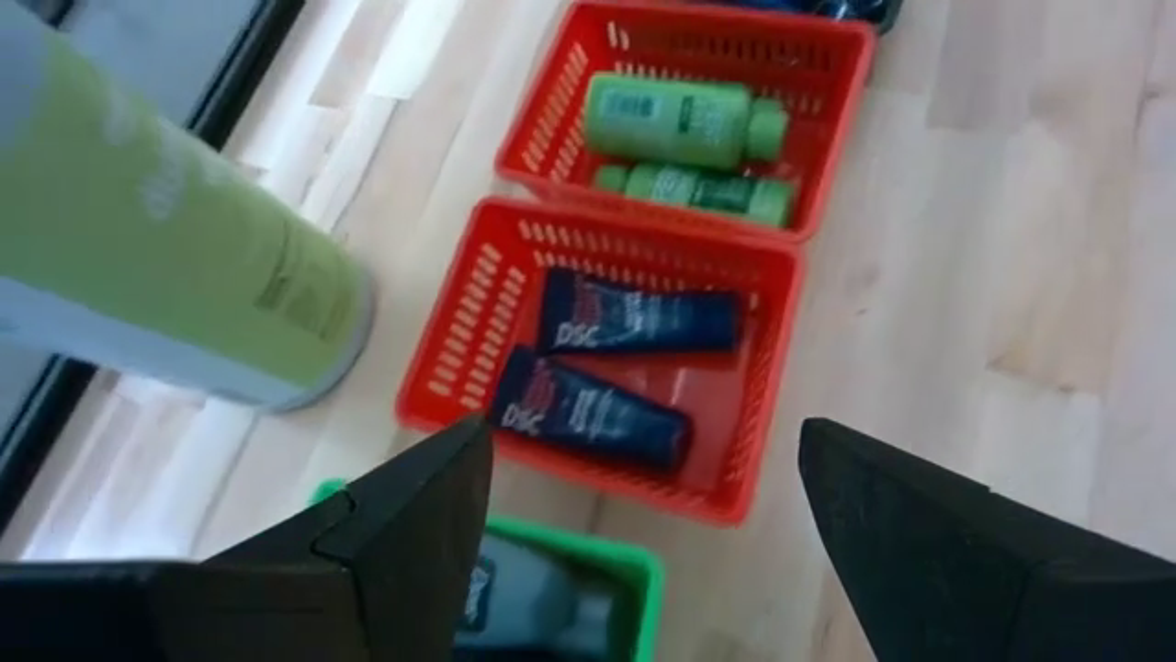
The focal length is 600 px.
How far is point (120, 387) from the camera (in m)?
0.37
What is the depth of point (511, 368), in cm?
30.2
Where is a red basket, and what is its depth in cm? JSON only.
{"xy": [524, 238], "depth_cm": 29.2}
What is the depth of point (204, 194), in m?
0.23
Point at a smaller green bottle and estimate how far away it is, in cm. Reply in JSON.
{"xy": [754, 199], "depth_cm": 27.9}
